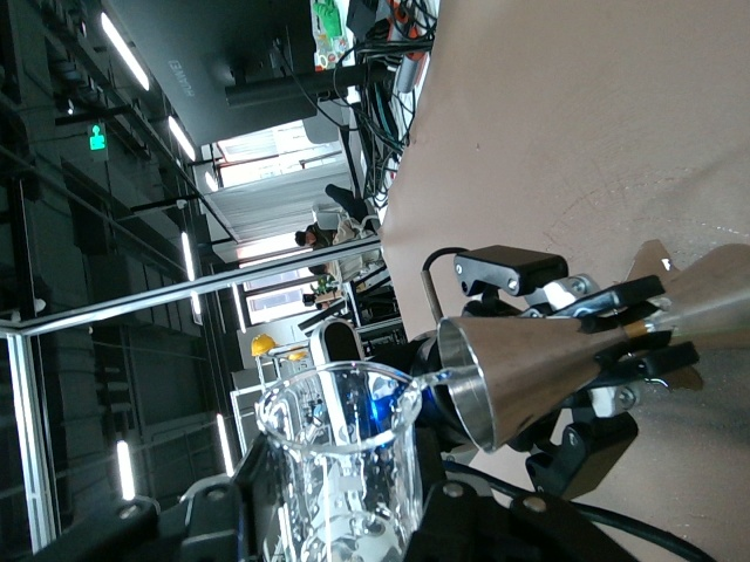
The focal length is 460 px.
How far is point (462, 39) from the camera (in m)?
0.53
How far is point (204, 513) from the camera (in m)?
0.11
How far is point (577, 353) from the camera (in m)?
0.16
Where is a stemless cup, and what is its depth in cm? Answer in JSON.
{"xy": [336, 420], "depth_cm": 16.7}
